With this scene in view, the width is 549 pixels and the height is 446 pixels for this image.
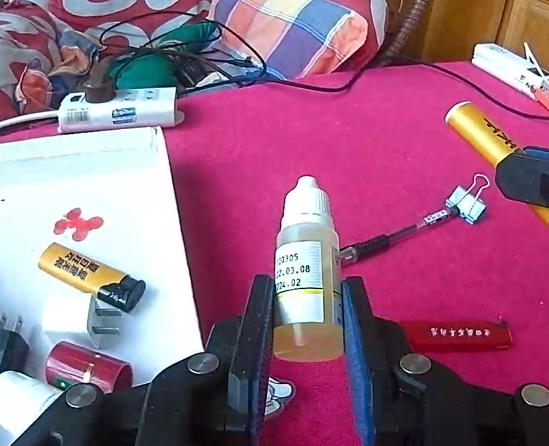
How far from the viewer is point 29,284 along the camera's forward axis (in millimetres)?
238

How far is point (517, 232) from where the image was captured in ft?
1.024

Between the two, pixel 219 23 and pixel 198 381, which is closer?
pixel 198 381

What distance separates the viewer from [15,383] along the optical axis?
6.22 inches

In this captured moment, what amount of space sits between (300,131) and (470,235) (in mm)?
200

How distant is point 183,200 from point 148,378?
0.507 feet

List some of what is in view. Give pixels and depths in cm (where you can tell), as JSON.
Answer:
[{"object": "white tray", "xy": [163, 184]}, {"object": "power bank", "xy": [512, 66], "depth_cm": 55.1}, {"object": "binder clip", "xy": [465, 201], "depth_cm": 32.1}, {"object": "small yellow lighter", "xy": [92, 275], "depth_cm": 23.6}, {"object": "white power strip", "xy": [118, 109], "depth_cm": 36.6}, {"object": "red strip", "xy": [456, 334], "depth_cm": 22.6}]

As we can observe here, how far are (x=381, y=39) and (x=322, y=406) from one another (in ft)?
1.673

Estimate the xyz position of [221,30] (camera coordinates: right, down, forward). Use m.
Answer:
(-0.100, -0.343, 0.657)

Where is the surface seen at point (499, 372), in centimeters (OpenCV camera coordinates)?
(14.2, 9.9, 21.6)

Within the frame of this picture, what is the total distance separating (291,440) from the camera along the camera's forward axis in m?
0.189

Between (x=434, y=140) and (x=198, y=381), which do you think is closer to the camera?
(x=198, y=381)

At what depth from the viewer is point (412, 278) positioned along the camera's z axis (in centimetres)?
27.3

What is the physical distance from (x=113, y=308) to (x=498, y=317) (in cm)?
25.7

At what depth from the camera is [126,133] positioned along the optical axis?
317 mm

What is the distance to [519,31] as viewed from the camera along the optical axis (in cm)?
58.2

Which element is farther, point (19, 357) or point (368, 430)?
point (19, 357)

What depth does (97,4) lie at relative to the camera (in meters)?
0.642
